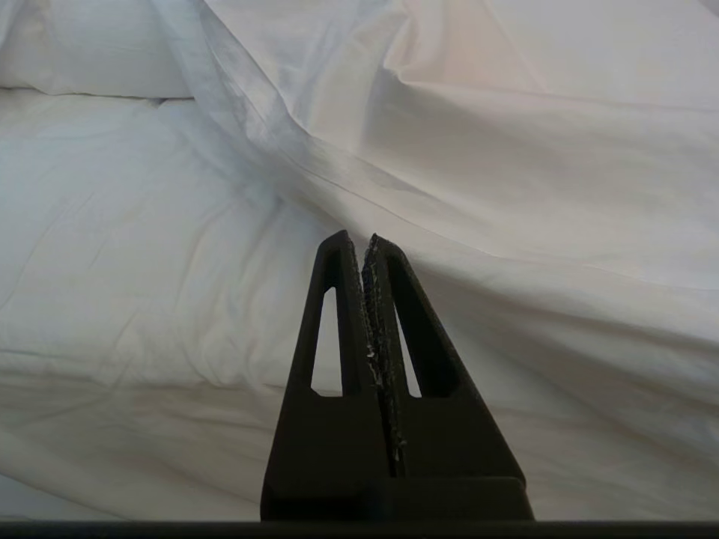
Tell me how far into the scene the point at [15, 248] sits, measured from the camera.
a. 10 cm b. 17 cm c. 30 cm
c

Quick one: depth of the point at [656, 230]?
a. 30 cm b. 21 cm
b

Need depth of the point at [566, 488] from the camera.
a. 13 cm b. 29 cm
b

Please identify which of the point at [65, 362] and the point at [715, 235] is nearest the camera.
a. the point at [715, 235] b. the point at [65, 362]
a

Depth estimate for the point at [185, 436], please.
a. 4 cm b. 31 cm c. 15 cm d. 8 cm
b

From the camera, how far is the point at [630, 477]?
a. 49 cm b. 87 cm c. 28 cm d. 16 cm
c

How far is the point at [566, 488] away from the point at [656, 230]?
a. 17 cm b. 30 cm c. 55 cm d. 100 cm
a

